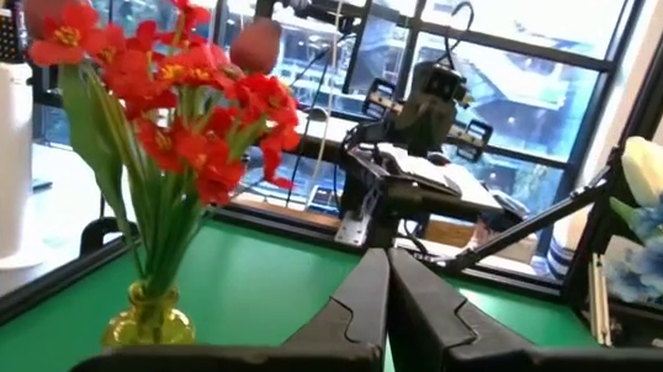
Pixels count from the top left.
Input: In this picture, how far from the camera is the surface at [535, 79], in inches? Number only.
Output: 129.9
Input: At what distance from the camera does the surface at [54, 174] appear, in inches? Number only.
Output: 129.2
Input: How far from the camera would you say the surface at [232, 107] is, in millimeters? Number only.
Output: 233
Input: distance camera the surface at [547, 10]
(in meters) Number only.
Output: 3.182
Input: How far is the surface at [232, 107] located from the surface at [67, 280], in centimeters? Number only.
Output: 40.9
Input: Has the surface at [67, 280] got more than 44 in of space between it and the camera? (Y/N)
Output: N.
